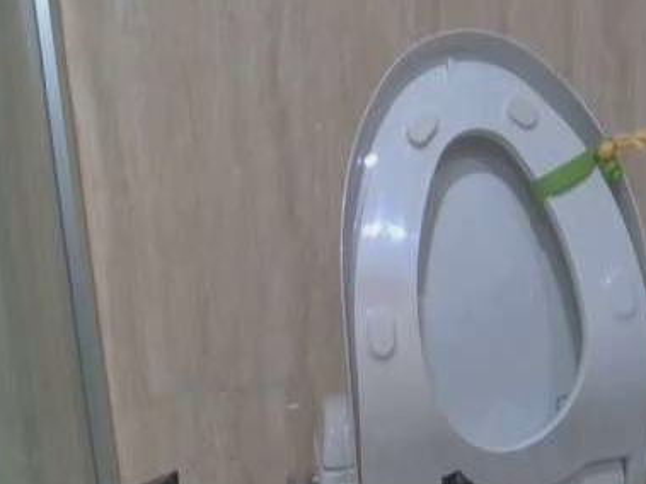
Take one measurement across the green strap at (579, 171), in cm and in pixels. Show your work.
True size ≈ 10.2 cm
Edge pixels: (534, 181), (619, 163)
Apparent size = √((619 − 534)² + (181 − 163)²) = 87 px
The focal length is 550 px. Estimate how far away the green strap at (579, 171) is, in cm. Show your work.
Depth = focal length × true size ÷ apparent size = 550 × 10.2 ÷ 87 = 64.5 cm
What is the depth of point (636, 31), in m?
0.973
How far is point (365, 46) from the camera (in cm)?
94.9
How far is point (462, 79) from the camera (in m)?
0.703
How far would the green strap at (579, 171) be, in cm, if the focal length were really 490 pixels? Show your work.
Depth = focal length × true size ÷ apparent size = 490 × 10.2 ÷ 87 = 57.4 cm
